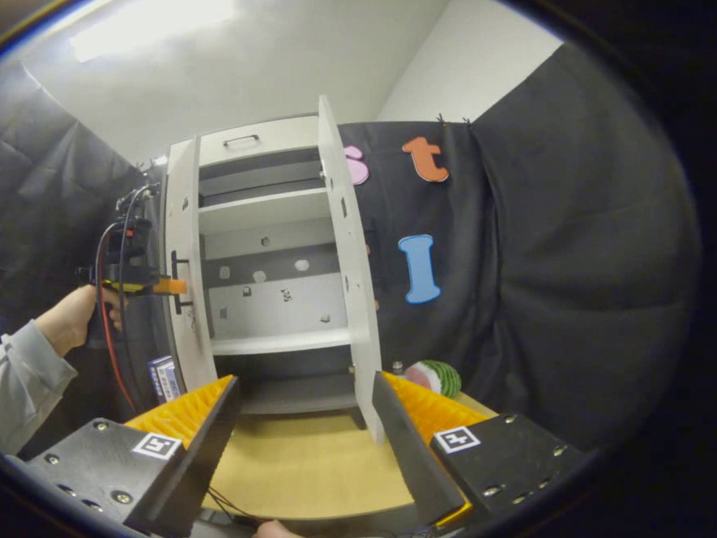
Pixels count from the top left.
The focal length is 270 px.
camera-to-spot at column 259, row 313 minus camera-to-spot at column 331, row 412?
The spot at column 259, row 313 sits 157 millimetres further back.

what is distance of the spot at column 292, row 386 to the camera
623 millimetres.

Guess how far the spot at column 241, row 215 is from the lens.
Depth: 623 millimetres.

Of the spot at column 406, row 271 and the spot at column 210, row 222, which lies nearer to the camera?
It's the spot at column 210, row 222.

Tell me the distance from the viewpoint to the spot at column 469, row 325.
It's roughly 883 millimetres from the lens.

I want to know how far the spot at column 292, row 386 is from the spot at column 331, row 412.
Around 136 millimetres.

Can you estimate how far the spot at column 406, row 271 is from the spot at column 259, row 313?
About 513 millimetres apart.

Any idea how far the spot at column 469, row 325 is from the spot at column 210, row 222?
I'd say 941 millimetres.

